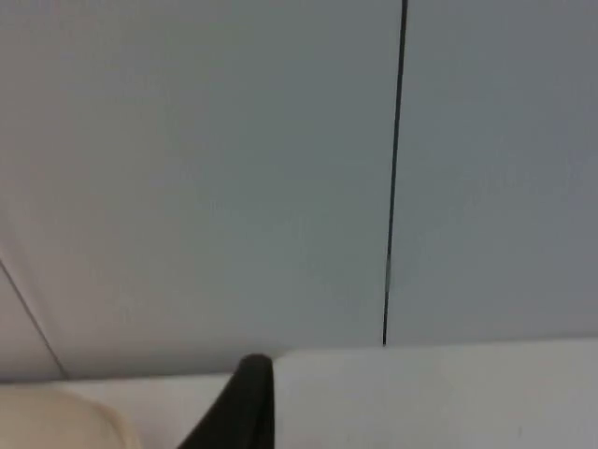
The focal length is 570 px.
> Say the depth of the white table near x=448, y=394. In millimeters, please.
619 mm
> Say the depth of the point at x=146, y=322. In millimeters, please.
661 mm
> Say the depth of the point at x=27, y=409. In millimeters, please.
389 mm
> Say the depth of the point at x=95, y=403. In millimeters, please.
446 mm
